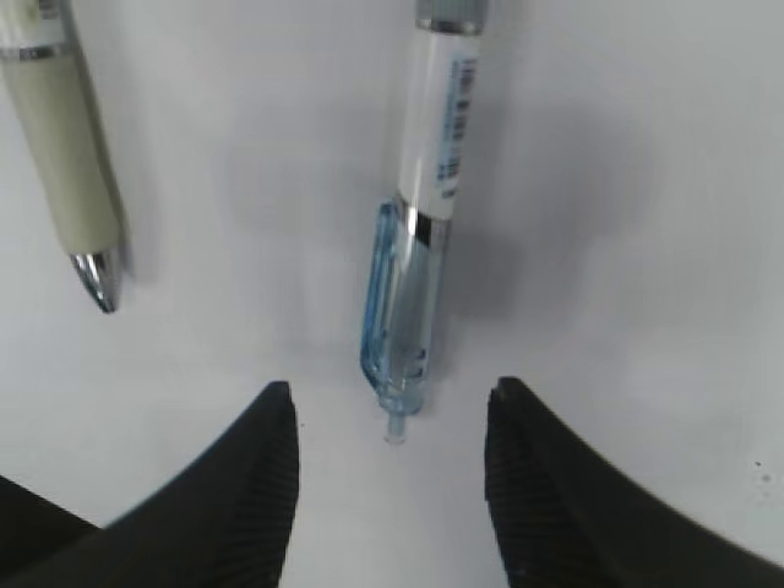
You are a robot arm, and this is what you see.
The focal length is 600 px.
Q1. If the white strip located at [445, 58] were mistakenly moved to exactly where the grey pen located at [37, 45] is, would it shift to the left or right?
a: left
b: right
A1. a

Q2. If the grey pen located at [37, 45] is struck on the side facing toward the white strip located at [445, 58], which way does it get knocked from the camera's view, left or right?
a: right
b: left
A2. b

